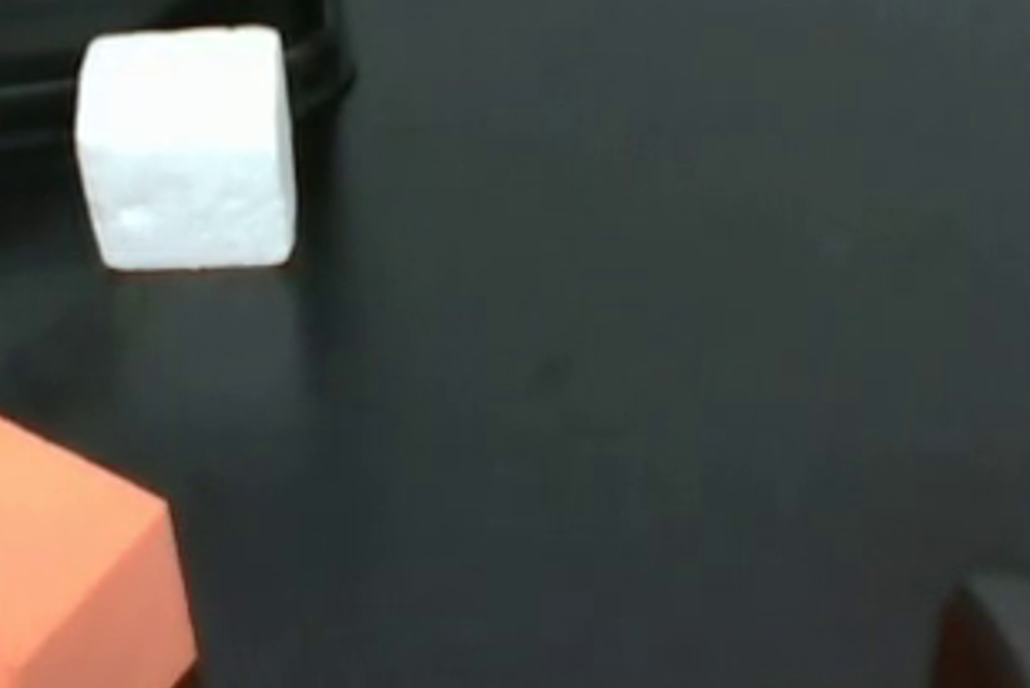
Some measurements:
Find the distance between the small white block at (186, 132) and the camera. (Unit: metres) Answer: approximately 0.36 metres
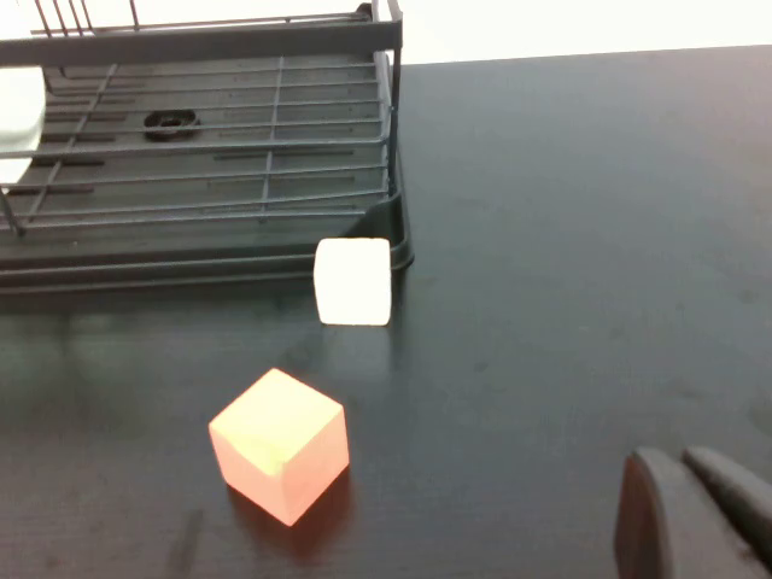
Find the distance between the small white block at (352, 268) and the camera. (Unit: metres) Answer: approximately 0.36 metres
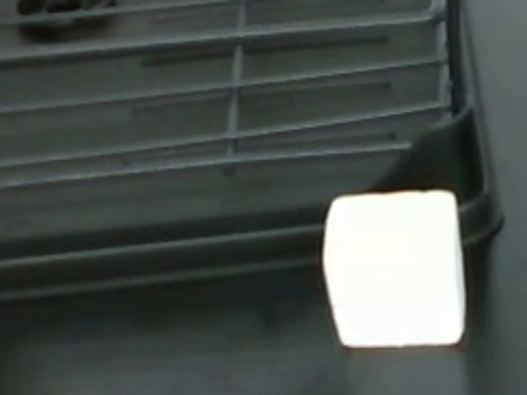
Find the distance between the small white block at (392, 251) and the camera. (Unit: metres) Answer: approximately 0.36 metres
